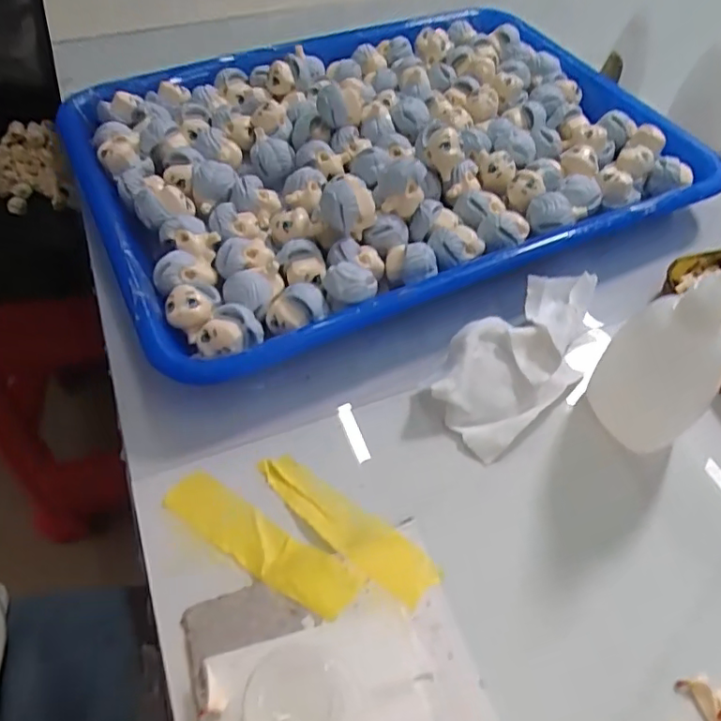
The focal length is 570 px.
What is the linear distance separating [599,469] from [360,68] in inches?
11.82

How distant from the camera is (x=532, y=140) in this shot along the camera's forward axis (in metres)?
0.335

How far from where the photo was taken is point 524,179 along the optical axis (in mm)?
307

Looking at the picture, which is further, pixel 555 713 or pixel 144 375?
pixel 144 375

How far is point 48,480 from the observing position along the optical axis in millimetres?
909

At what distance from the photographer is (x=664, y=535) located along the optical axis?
22.0 cm

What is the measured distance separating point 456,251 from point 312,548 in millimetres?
154

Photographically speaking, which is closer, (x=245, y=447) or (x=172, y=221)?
(x=245, y=447)

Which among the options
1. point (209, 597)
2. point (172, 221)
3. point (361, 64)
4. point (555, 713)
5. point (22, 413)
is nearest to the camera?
point (555, 713)

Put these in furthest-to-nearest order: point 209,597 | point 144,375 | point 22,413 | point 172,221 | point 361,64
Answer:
point 22,413, point 361,64, point 172,221, point 144,375, point 209,597

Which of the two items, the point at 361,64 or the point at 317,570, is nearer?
the point at 317,570

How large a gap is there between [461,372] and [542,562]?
83 millimetres

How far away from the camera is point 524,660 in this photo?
0.194m

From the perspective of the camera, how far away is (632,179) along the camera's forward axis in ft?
1.034

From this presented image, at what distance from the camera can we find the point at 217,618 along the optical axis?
199mm

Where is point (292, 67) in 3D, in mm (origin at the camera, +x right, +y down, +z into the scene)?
(-41, -179, 359)

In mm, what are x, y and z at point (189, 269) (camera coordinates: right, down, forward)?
(-78, -42, 269)

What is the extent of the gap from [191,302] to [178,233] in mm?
51

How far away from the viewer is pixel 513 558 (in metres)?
0.215

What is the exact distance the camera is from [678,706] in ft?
0.603

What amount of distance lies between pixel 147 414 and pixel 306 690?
0.135 m

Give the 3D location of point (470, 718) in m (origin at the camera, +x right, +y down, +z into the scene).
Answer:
(0.036, 0.116, 0.180)
